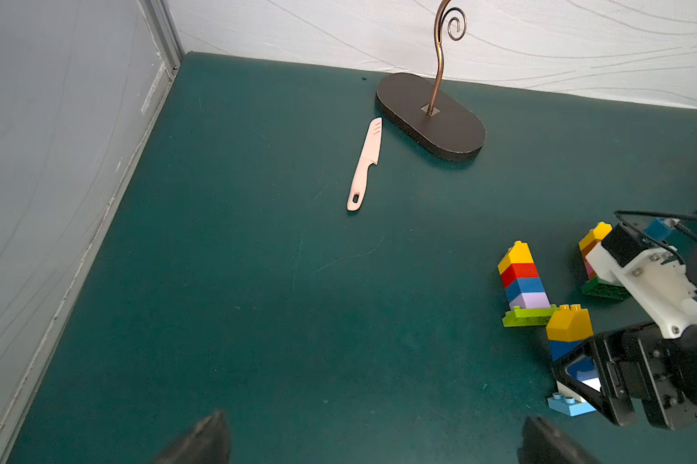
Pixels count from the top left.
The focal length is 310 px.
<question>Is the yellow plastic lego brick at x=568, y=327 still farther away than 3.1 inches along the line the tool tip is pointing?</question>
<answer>yes</answer>
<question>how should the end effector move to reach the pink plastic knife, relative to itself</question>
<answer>0 inches to the left, 0 inches up and 17 inches forward</answer>
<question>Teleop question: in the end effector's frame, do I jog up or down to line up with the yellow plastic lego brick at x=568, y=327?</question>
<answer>down</answer>
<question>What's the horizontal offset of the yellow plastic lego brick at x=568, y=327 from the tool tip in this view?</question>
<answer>8 inches to the right</answer>
